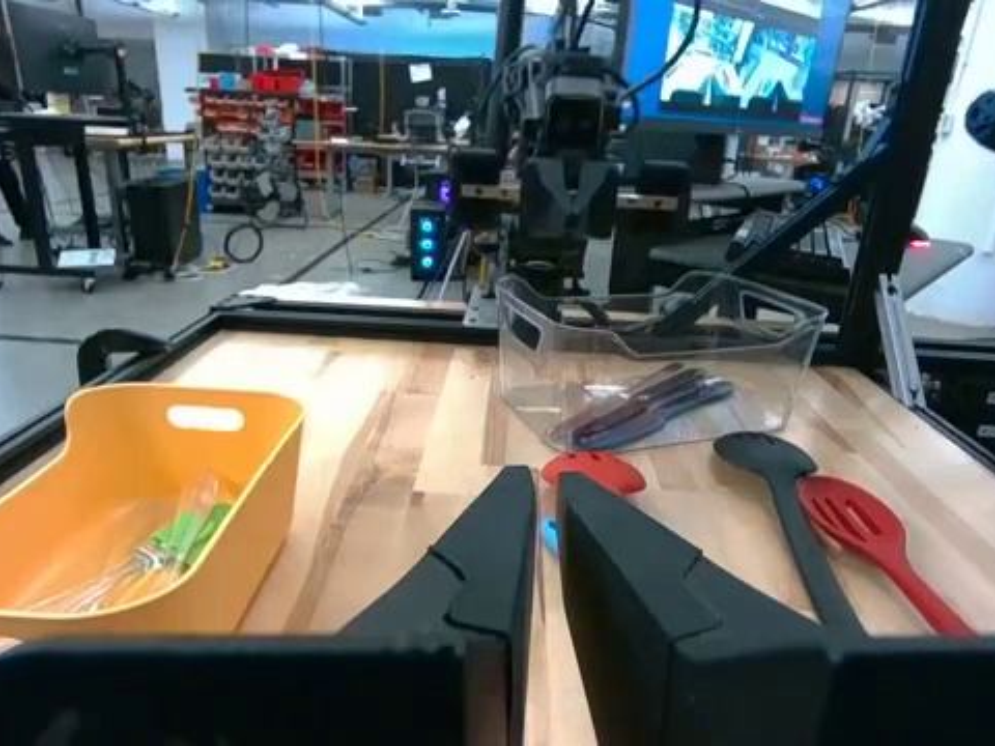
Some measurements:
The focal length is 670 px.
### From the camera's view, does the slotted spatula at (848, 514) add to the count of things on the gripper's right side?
yes

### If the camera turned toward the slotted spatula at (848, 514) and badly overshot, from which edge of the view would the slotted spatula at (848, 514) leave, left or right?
left

